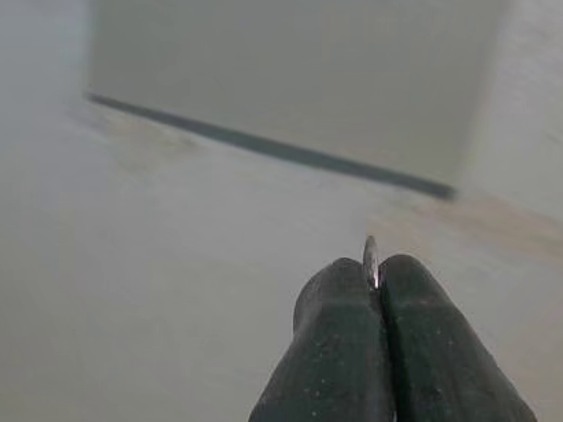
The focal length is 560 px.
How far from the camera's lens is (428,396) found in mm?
61

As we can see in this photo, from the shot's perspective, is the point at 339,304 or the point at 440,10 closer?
the point at 339,304

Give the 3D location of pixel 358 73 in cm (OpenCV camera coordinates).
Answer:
(4.9, -8.7, 35.7)

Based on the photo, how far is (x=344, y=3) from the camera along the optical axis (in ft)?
1.145

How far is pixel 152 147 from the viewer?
43.0 centimetres

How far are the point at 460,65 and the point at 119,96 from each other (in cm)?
24.7

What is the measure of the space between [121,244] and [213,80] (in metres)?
0.161

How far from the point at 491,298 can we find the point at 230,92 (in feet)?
0.747

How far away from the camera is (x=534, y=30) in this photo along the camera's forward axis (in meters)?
0.316

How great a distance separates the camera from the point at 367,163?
37.1 cm

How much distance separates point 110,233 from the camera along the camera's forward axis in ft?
1.533

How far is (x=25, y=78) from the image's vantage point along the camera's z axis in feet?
1.504

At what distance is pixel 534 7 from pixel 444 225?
5.48 inches

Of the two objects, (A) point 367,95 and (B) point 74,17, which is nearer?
(A) point 367,95

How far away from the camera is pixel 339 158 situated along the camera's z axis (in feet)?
1.237

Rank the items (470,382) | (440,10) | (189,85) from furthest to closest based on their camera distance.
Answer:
(189,85)
(440,10)
(470,382)

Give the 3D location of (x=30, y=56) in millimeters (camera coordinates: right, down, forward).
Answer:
(-192, -118, 450)

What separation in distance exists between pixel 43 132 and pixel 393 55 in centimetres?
28.8

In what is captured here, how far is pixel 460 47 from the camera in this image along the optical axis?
1.088ft

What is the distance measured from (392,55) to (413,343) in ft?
1.000

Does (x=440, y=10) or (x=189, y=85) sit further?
(x=189, y=85)

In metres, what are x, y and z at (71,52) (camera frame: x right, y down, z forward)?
(-0.155, -0.117, 0.435)

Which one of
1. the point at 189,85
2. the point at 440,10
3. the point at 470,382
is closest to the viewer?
the point at 470,382
